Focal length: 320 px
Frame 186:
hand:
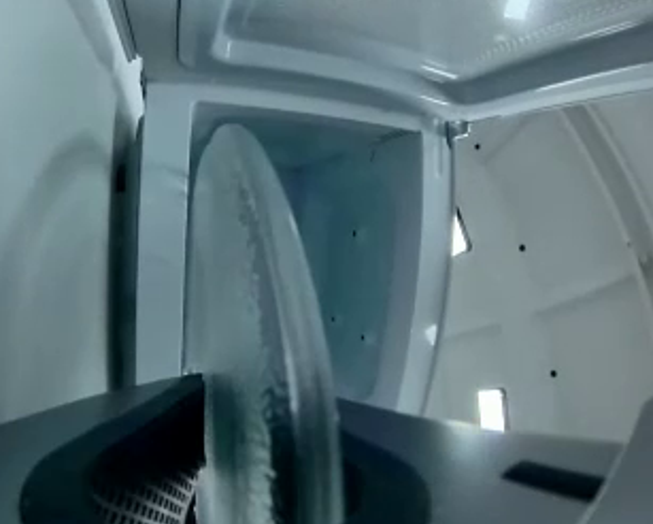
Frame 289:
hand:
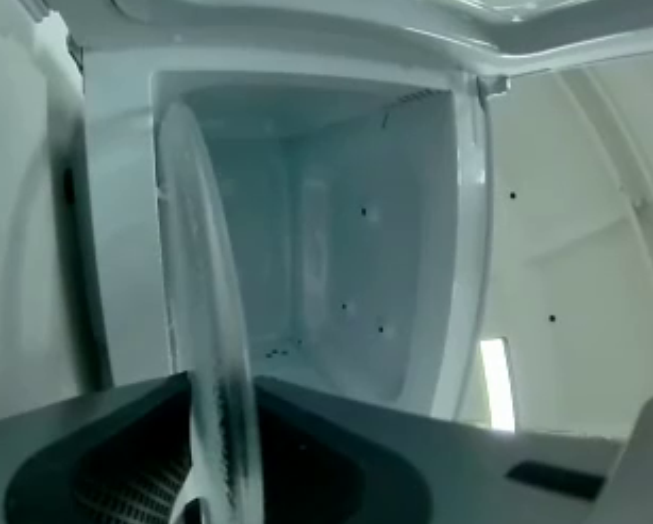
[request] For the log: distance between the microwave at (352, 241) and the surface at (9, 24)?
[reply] About 12.6 inches apart.
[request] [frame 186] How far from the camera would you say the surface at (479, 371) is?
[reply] 123.9 inches.
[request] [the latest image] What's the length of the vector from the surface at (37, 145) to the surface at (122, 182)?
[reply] roughly 1.6 inches
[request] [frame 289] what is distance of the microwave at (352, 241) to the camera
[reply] Depth: 13.4 inches.
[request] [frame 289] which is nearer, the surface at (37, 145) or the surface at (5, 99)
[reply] Going with the surface at (5, 99).
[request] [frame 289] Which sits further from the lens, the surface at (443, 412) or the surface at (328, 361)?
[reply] The more distant is the surface at (328, 361).
